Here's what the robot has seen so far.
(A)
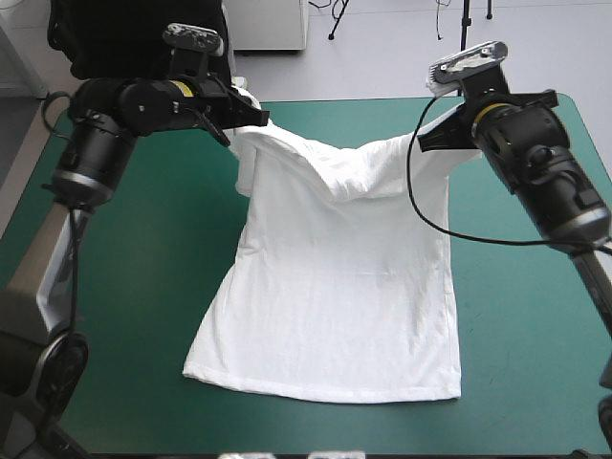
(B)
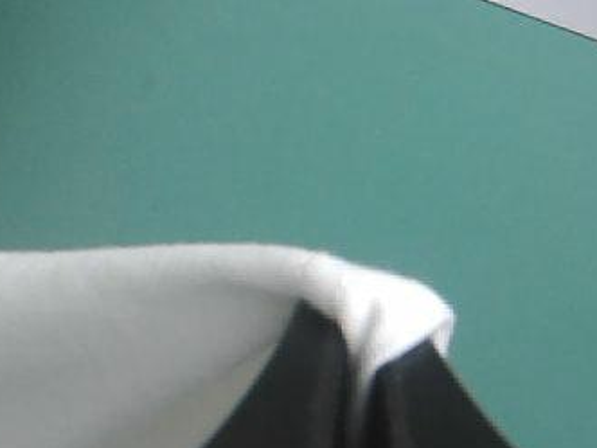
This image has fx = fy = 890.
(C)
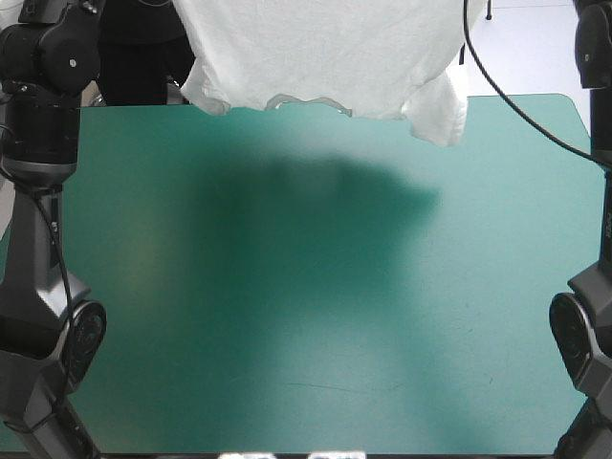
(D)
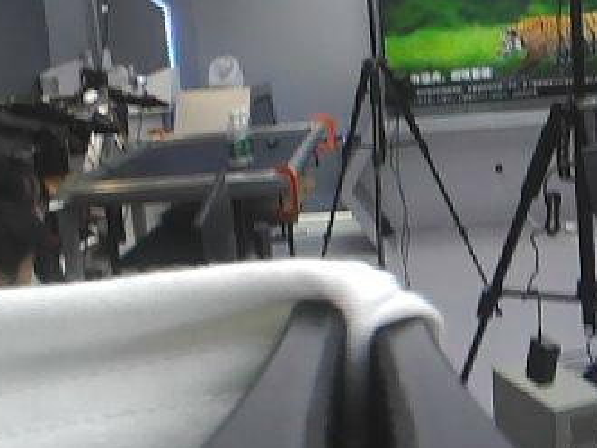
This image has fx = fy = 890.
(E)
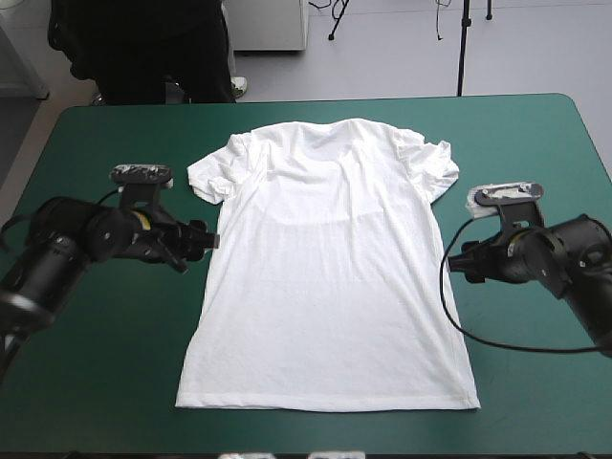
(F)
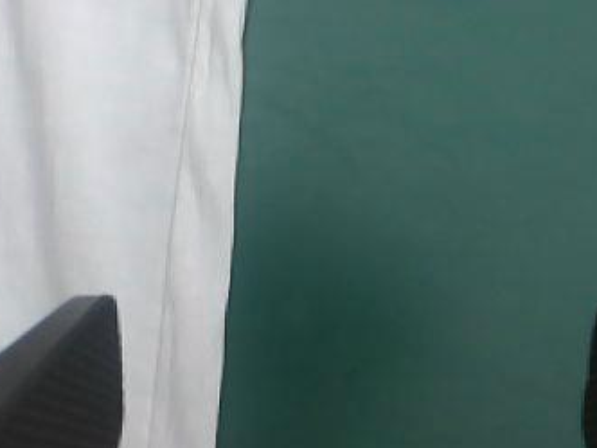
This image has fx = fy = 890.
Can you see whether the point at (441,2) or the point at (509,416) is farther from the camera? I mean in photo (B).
The point at (441,2)
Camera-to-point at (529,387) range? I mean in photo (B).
About 45.6 cm
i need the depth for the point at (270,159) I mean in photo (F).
About 26.7 cm
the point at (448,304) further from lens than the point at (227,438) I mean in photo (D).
Yes
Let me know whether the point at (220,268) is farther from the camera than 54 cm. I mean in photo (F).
No
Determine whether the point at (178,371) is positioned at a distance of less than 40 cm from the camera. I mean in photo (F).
Yes
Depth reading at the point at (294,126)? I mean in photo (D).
About 340.7 cm
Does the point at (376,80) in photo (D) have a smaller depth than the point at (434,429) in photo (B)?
No
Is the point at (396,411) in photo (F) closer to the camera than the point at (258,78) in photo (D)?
Yes
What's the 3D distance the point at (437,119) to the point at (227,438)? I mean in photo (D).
About 518.6 cm
